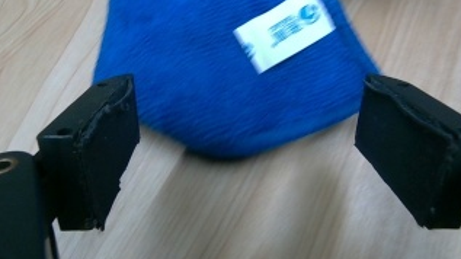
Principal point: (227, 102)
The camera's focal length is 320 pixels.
Input: From the gripper camera's point of view, where exactly is the white care label? Please answer with x, y, z in centimeters using the axes x right, y down, z forward.
Output: 2.1, -2.8, 12.6
